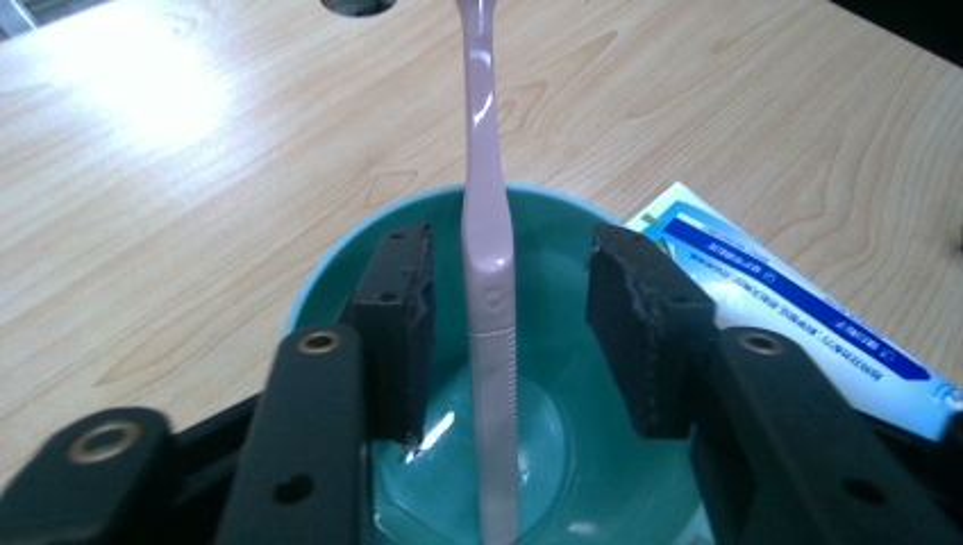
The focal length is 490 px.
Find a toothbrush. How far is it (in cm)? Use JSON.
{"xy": [487, 232], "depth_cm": 10.8}
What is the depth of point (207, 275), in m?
0.21
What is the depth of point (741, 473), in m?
0.06
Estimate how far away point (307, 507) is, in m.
0.05
